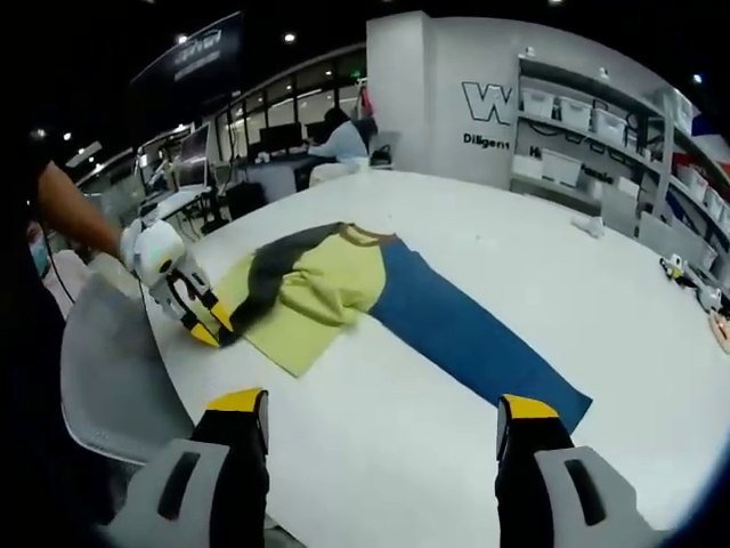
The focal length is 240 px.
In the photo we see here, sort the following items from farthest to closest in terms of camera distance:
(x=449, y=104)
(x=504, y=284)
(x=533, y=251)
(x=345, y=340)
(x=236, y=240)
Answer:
1. (x=449, y=104)
2. (x=236, y=240)
3. (x=533, y=251)
4. (x=504, y=284)
5. (x=345, y=340)

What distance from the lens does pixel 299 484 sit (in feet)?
0.500

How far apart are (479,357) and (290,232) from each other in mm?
508

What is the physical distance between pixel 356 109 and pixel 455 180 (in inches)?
79.17

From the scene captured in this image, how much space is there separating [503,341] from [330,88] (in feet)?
14.270

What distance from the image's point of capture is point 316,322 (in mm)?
317

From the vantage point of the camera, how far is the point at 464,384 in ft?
0.773

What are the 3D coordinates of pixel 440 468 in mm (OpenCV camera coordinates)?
(56, 163, 165)

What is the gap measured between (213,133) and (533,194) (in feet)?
23.135

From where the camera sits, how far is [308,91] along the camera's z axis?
311.3 centimetres

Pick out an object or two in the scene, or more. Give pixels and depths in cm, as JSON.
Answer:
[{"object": "flat blue sheet", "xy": [479, 337], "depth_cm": 28.5}, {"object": "yellow shirt", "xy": [325, 285], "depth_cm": 33.6}]

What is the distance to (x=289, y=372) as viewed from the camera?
0.254 metres

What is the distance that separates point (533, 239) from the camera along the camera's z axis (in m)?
0.517

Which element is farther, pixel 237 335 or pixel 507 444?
pixel 237 335

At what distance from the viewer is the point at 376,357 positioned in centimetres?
27.2

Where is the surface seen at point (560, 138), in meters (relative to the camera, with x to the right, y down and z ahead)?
(1.839, -1.484, 1.567)

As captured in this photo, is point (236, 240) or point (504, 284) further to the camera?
point (236, 240)

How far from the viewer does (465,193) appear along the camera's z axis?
32.31 inches
